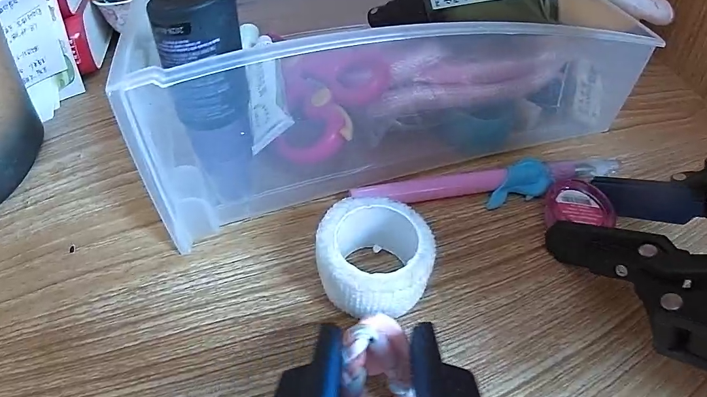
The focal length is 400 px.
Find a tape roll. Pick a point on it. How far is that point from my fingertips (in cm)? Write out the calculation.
Where the fingertips would meet: at (377, 340), depth ≈ 13.1 cm
Tape roll: at (354, 224), depth ≈ 13.9 cm
Forward = object depth - fingertip depth = 13.9 - 13.1 = 0.8 cm
Right of the fingertips ≈ -0.8 cm
Down from the fingertips ≈ -3.9 cm
Total distance = √(forward² + right² + down²) = √(0.8² + (-0.8)² + (-3.9)²) = 4.1 cm
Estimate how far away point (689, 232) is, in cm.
17.9
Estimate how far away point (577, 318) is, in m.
0.143
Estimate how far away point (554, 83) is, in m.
0.164
